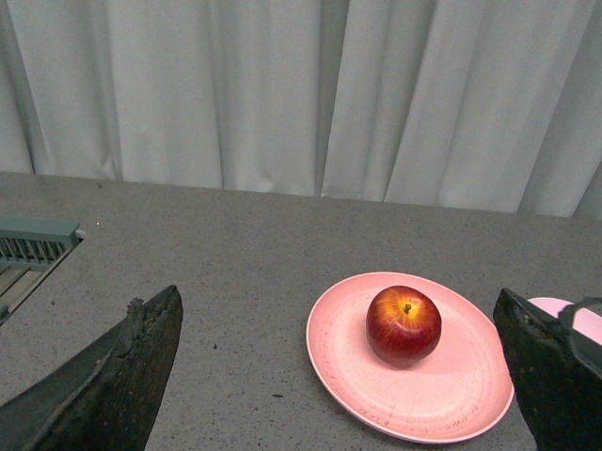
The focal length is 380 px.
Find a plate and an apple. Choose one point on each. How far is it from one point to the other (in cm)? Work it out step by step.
Plate: at (452, 396), depth ≈ 38.7 cm
Apple: at (402, 317), depth ≈ 38.4 cm
Gap across the image ≈ 10.0 cm
Depth gap = 38.7 - 38.4 = 0.3 cm
Straight-line distance = √(gap across the image² + depth gap²) = √(10.0² + 0.3²) = 10.0 cm
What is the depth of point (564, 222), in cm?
72.4
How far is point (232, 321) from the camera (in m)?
0.47
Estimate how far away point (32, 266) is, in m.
0.62
